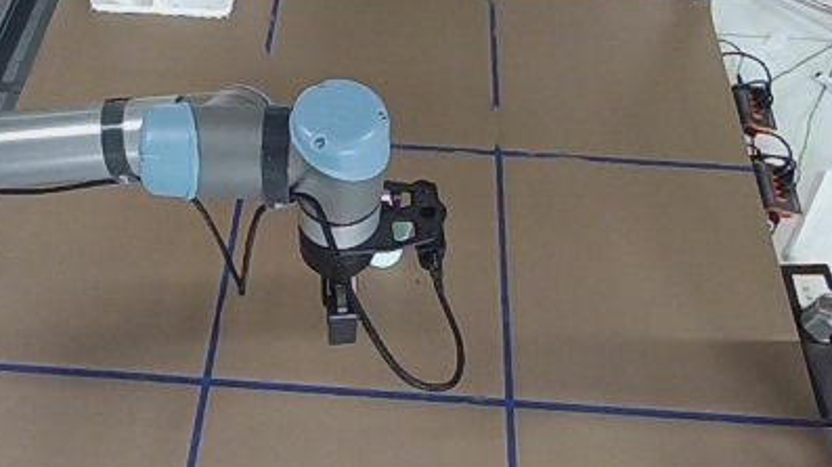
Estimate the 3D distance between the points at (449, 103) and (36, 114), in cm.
73.5
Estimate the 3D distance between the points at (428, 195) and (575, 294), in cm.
46.9
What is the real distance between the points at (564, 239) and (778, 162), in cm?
44.2
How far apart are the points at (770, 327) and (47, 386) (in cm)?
98.0
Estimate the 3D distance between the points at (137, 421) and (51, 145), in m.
0.447
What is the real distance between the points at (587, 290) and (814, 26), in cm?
87.6
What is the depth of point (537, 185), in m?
1.205
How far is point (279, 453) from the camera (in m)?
0.970
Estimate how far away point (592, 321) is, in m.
1.072
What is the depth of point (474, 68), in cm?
134.6
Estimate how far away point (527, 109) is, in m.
1.290
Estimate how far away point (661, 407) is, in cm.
100.5
